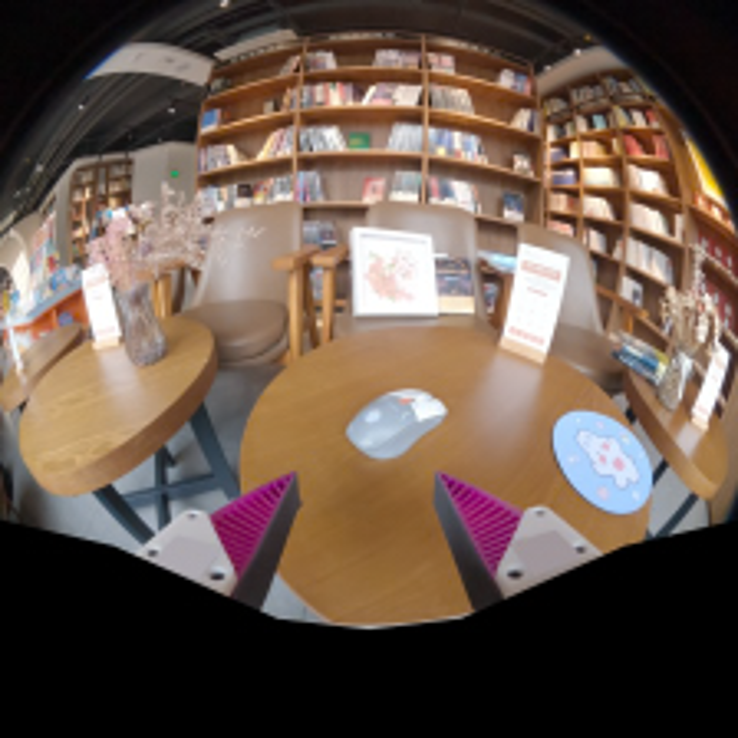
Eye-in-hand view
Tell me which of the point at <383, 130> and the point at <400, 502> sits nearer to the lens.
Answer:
The point at <400, 502>.
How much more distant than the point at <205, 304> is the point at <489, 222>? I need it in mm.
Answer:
Roughly 825 mm.
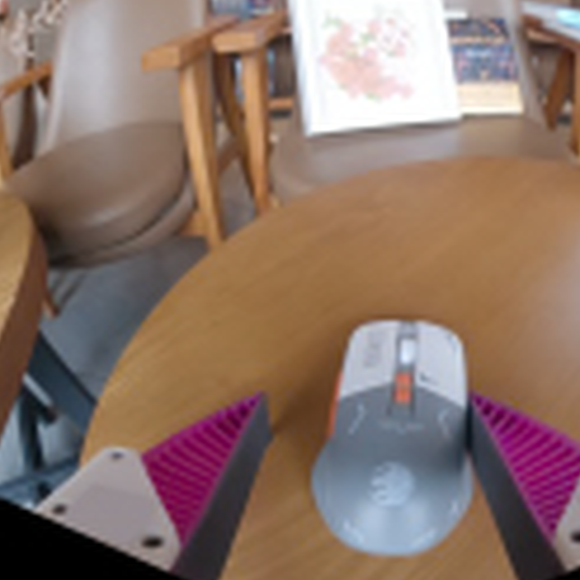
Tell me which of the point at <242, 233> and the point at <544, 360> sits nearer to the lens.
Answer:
The point at <544, 360>.
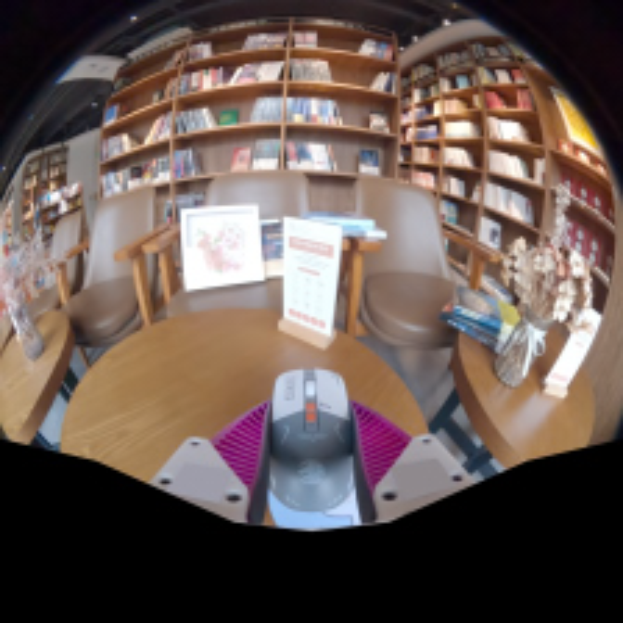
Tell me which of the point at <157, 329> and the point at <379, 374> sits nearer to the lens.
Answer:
The point at <379, 374>.
